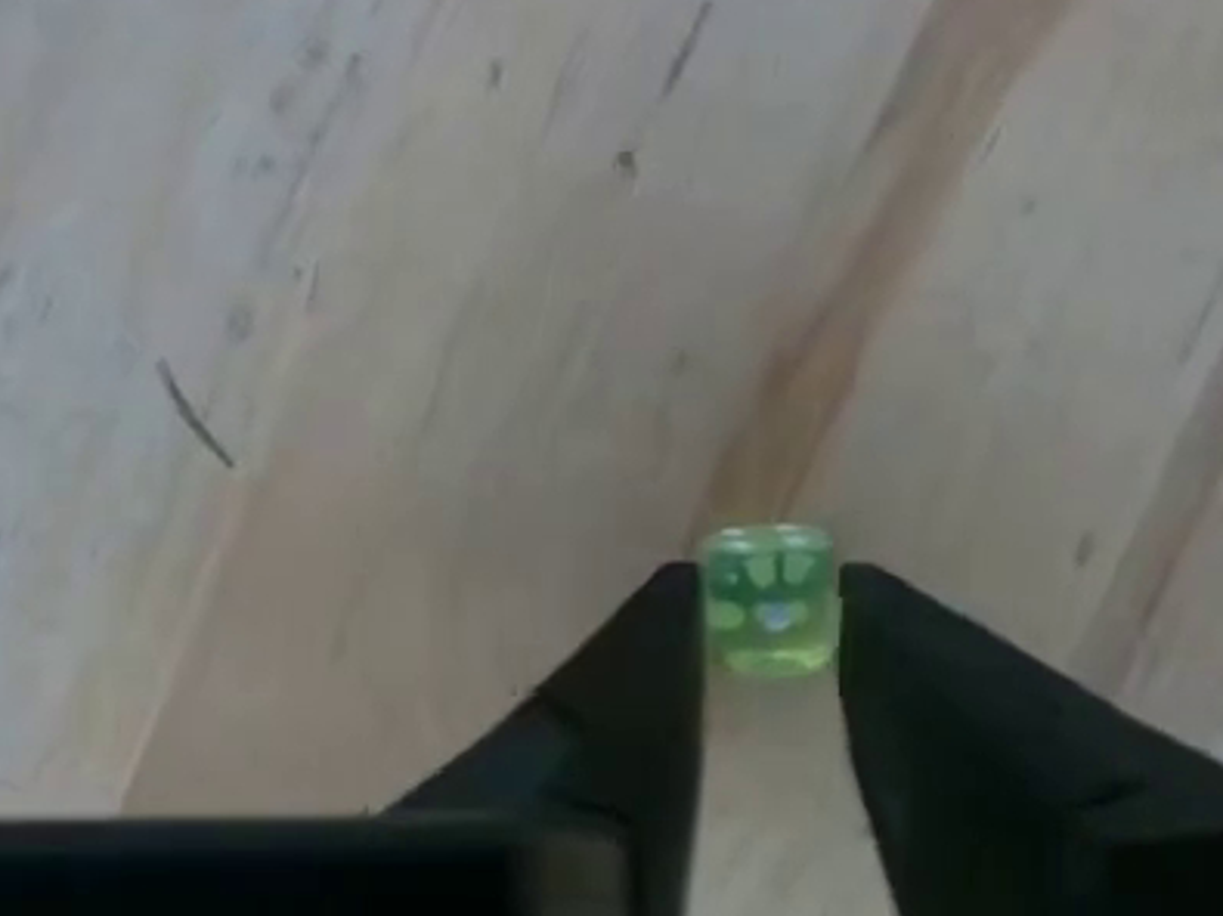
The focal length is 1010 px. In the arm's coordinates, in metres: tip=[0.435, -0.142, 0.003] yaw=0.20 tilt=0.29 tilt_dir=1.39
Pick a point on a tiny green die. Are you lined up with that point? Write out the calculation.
Tiny green die: pixel (766, 592)
Spot straight below the gripper: (766, 596)
Error right in the picture ~ -0.001 m
Error up in the picture ~ 0.001 m
Picture right, in the arm's axes = (cos(yaw), sin(yaw)) = (cos(0.20), sin(0.20)) = (0.980, 0.199)
Picture up, in the arm's axes = (-sin(yaw), cos(yaw)) = (-0.199, 0.980)
Move = error right * picture right + error up * picture up = -0.001 * (0.980, 0.199) + 0.001 * (-0.199, 0.980) = (-0.001, 0.001) m
New position = tip + move = (0.435, -0.142) + (-0.001, 0.001) = (0.434, -0.141) m
Length of the move = sqrt((-0.001)**2 + 0.001**2) = 0.001 m
Lined up (within 0.02 m)? 0.001 < 0.02, so yes
